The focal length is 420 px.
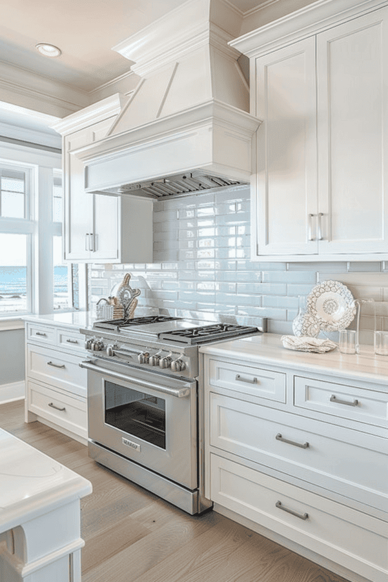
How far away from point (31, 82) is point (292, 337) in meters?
3.00

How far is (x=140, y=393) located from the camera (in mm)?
2486

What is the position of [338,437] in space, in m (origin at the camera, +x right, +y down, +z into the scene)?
(0.59, 0.60, 1.72)

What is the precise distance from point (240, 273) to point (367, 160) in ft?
3.67

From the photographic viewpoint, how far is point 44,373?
3477mm

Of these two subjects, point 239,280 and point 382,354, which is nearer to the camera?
point 382,354

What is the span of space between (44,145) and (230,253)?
270 centimetres

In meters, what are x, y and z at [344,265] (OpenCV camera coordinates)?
(0.83, -0.14, 2.31)

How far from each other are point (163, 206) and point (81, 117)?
1017 mm

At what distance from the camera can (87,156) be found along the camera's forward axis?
9.50ft

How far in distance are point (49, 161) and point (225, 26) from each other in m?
2.58

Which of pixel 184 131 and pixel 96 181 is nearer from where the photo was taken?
pixel 184 131

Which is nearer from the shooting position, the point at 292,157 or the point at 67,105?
the point at 292,157

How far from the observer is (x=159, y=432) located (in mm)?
2361

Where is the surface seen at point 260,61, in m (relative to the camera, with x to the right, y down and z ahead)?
(0.37, -1.27, 2.31)

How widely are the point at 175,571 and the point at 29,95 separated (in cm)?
354

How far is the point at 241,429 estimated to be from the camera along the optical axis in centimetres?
206

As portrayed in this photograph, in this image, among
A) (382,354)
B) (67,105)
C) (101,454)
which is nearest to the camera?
(382,354)

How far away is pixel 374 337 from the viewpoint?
2021mm

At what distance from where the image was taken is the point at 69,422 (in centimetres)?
322

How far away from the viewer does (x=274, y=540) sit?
2.01 metres

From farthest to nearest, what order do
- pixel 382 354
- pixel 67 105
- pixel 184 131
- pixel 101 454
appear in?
pixel 67 105
pixel 101 454
pixel 184 131
pixel 382 354

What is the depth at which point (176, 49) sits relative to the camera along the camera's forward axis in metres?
2.63
